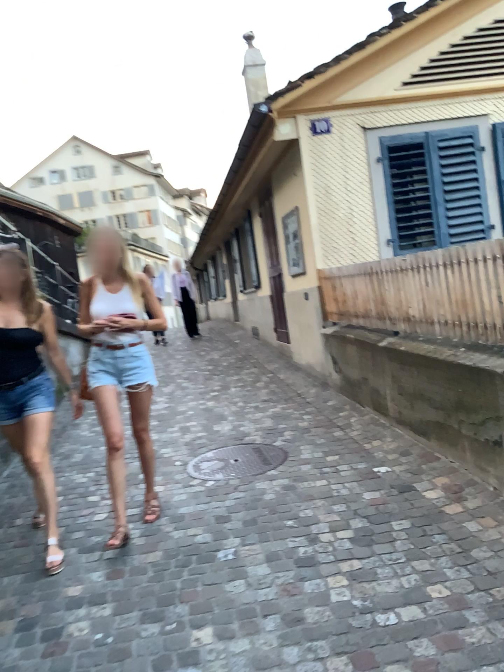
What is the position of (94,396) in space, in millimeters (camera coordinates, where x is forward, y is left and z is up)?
(3125, 872, -378)

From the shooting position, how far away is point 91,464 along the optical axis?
4.24 metres

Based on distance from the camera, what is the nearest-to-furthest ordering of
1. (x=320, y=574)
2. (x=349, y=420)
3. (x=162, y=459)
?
(x=320, y=574), (x=162, y=459), (x=349, y=420)

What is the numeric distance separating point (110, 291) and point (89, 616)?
5.36ft

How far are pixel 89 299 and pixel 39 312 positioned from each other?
278 mm

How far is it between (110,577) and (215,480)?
1170mm

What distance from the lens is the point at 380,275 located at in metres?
4.26

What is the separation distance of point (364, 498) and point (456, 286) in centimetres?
134

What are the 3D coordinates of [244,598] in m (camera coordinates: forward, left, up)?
(2.32, 0.03, -1.12)

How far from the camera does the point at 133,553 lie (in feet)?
9.16

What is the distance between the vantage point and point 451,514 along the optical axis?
112 inches

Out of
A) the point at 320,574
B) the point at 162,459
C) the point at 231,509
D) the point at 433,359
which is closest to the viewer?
the point at 320,574

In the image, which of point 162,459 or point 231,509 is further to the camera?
point 162,459

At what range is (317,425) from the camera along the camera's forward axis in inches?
184

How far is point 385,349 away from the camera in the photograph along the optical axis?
13.7ft

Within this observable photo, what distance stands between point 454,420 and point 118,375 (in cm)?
201

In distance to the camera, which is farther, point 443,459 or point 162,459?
point 162,459

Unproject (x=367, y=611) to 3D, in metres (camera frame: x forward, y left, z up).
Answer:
(2.16, -0.45, -1.09)

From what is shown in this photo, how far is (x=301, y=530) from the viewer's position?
285cm

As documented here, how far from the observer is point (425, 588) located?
2.27 meters

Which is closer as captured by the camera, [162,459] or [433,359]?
[433,359]

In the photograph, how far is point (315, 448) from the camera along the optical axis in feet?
13.4

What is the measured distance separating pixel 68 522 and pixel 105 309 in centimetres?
125
